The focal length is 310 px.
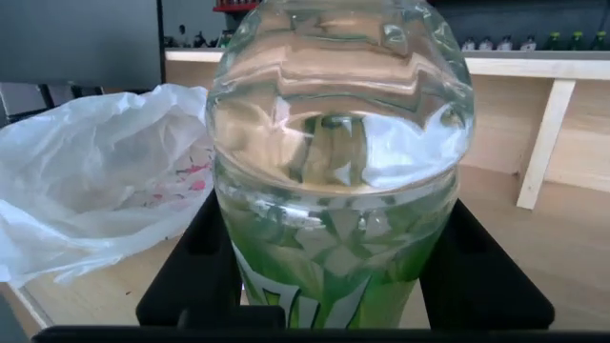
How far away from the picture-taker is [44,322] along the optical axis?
0.855 feet

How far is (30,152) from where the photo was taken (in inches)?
13.97

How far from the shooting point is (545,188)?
0.440m

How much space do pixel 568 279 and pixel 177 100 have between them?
0.516 meters

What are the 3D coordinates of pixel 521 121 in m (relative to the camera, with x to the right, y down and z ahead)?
(0.322, -0.071, 0.455)

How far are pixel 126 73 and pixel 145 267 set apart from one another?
1.995 feet

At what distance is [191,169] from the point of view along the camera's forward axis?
21.15 inches

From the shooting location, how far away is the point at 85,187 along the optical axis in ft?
1.395

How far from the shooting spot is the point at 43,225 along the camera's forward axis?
29.4cm

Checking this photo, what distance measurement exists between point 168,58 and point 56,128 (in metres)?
0.422

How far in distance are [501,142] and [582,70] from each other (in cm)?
16.2

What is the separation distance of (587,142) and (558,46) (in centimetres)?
160.1

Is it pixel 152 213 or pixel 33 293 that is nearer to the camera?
pixel 33 293

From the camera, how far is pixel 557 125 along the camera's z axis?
0.350m

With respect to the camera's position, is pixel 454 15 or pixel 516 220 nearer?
pixel 516 220

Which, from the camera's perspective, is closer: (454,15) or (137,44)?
(137,44)

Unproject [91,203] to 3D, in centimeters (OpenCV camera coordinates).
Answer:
(-28.3, 4.5, 41.9)

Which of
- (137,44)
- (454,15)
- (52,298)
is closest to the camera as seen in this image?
(52,298)

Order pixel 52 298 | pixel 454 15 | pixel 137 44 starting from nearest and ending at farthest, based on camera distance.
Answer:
pixel 52 298 → pixel 137 44 → pixel 454 15

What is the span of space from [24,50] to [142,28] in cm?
43.0

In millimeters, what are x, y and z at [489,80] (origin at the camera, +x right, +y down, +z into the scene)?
(275, -131, 455)

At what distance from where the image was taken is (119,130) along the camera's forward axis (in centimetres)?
44.3

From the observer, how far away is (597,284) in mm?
286
